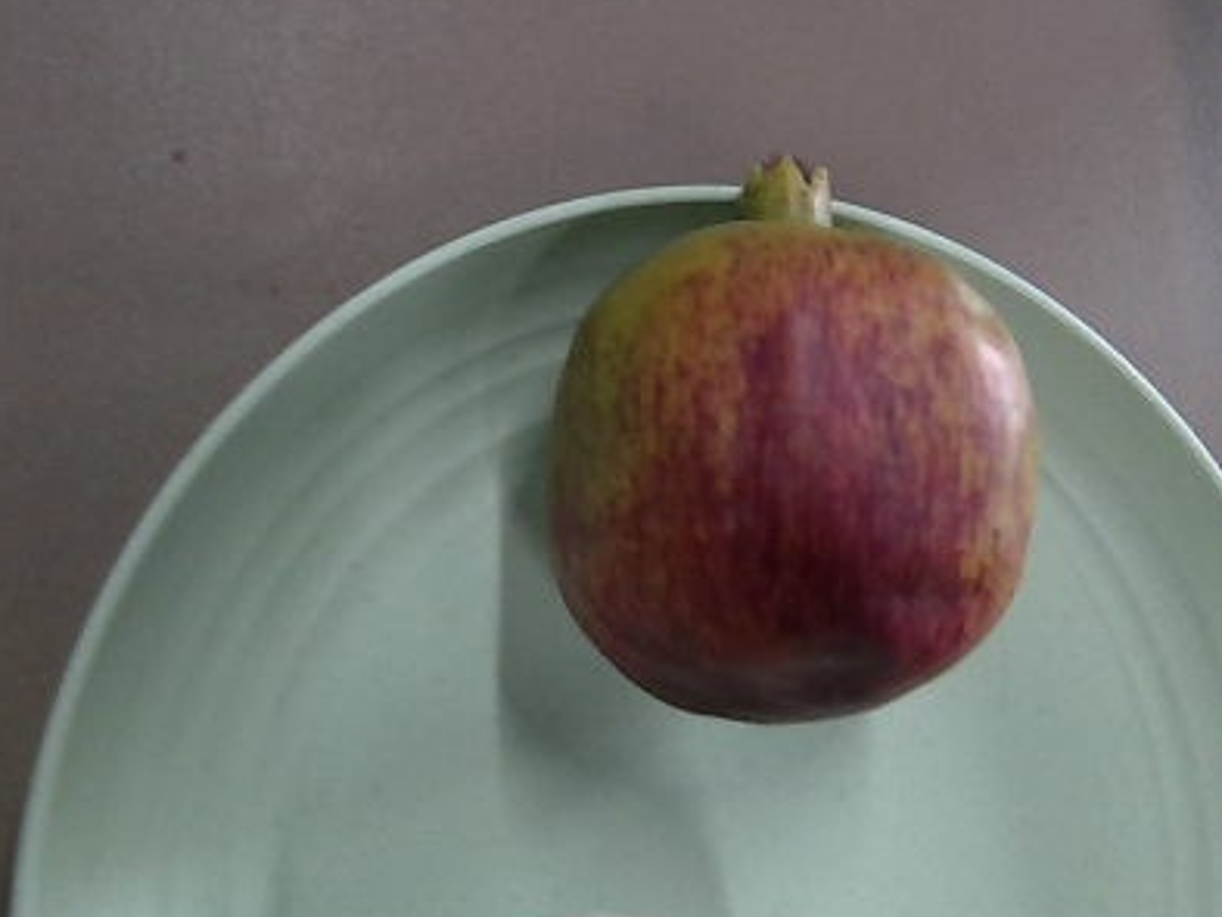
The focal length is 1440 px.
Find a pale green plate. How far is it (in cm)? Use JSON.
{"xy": [343, 753], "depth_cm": 22.8}
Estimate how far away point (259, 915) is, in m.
0.218
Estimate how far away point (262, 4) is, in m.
0.262
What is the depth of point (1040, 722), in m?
0.269
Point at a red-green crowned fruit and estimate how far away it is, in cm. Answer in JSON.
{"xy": [797, 421], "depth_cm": 19.4}
